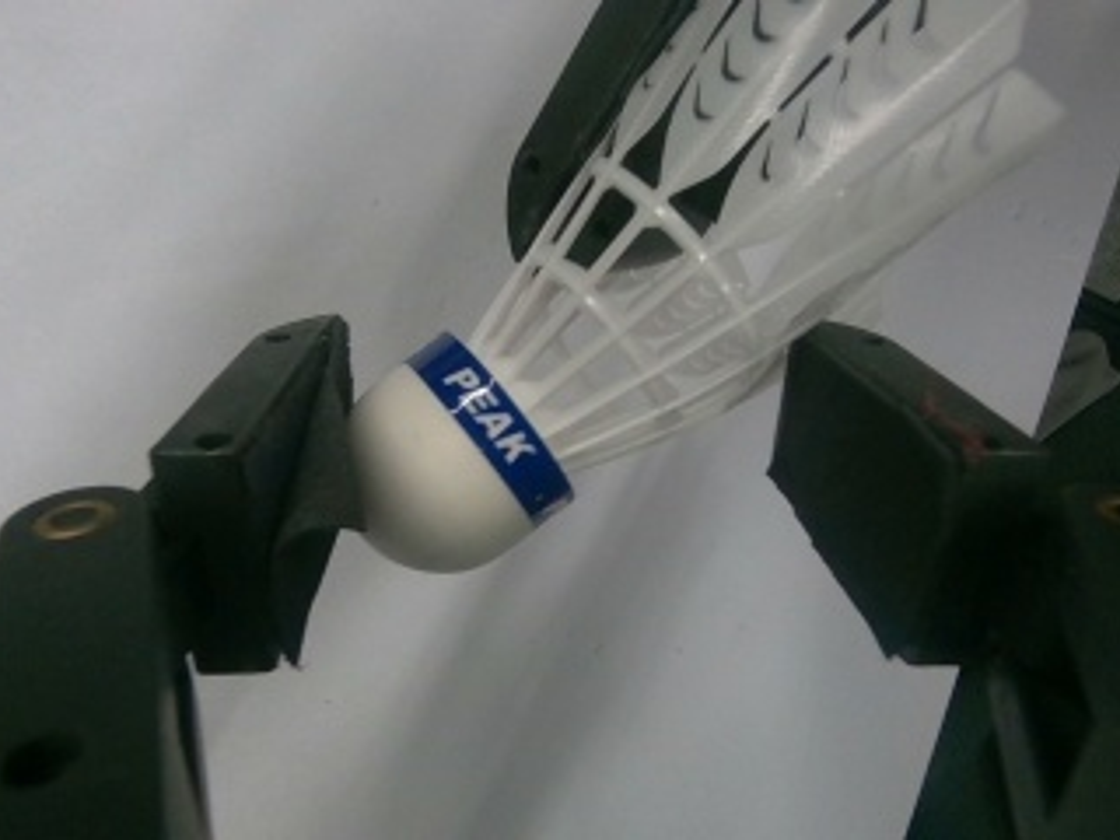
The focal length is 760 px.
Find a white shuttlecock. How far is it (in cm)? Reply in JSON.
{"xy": [855, 110], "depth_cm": 7.8}
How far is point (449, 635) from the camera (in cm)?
15.2
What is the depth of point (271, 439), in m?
0.077
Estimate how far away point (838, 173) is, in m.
0.081
